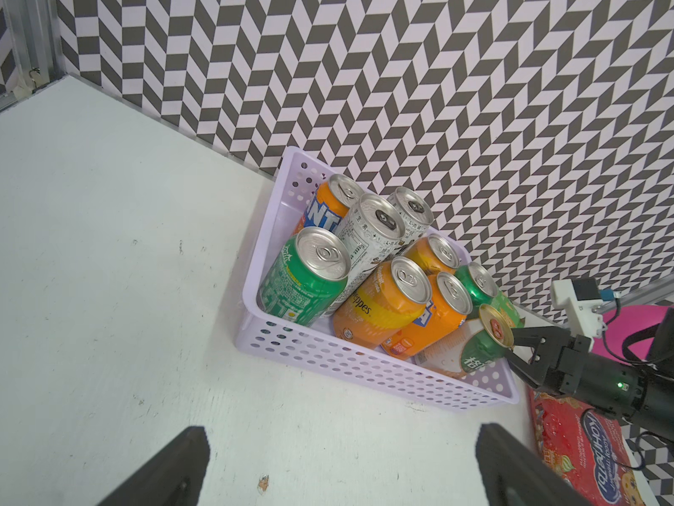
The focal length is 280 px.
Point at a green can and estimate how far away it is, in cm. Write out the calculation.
Pixel: (303, 283)
Opposite edges: (276, 259), (338, 295)
Apparent size = sqrt((338 - 276)^2 + (295 - 259)^2) = 72 px
True size ≈ 6.6 cm
Distance = focal length * true size / apparent size = 280 * 6.6 / 72 = 25.7 cm
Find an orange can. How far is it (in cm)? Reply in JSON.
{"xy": [390, 299], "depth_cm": 29.5}
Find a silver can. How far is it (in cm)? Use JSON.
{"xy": [370, 230], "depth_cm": 27.4}
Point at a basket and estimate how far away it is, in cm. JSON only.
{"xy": [309, 348], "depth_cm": 27.7}
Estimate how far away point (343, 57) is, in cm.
35.7
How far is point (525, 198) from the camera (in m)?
0.497
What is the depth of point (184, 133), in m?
0.427
